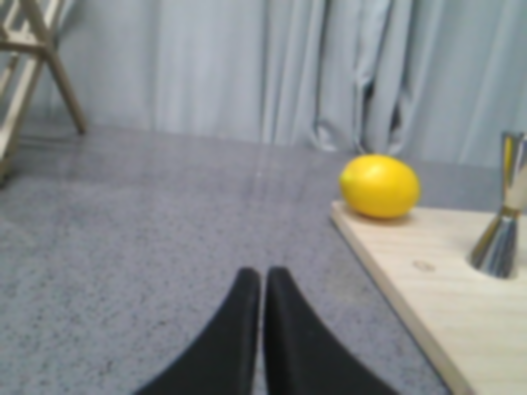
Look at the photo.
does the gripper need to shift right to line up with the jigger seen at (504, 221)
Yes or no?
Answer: Yes
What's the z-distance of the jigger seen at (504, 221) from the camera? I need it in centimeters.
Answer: About 33.7 cm
